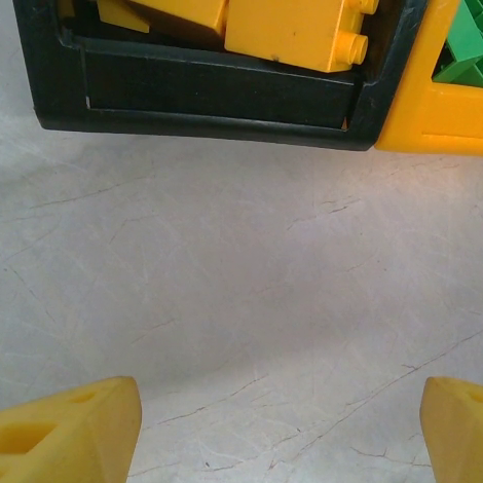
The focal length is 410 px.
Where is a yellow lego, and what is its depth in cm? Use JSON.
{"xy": [317, 35], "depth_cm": 12.6}
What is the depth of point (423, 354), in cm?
18.5
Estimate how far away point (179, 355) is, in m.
0.152
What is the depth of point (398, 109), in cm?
15.2
